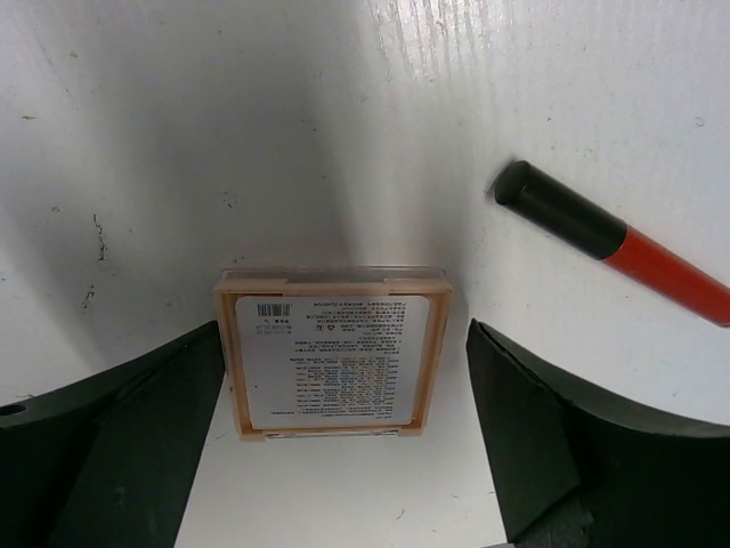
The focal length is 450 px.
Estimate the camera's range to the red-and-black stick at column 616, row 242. 13.0 cm
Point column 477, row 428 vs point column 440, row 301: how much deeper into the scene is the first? 5.6 cm
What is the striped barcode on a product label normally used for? Scanning to identify the product
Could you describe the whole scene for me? A small tan case with a white printed label lies on a scuffed white surface, between two dark gripper fingers. To the right is a slim tube that is black at one end and red at the other. Soft shadows fall across the surface, which has small scratches and dark marks.
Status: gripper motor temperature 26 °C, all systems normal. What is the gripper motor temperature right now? 26 °C
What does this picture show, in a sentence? A robot gripper's two dark fingers are positioned on either side of a small tan case with a printed label, with a red and black tube nearby on a white surface.
